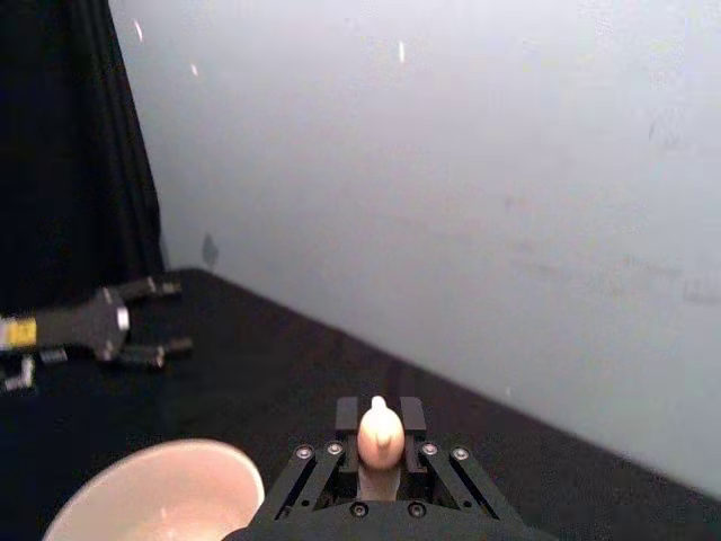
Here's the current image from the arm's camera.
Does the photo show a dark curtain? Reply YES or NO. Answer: YES
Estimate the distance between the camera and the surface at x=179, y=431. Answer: About 19 inches
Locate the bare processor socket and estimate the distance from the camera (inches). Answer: No bare processor socket in view
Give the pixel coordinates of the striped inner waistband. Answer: Not visible
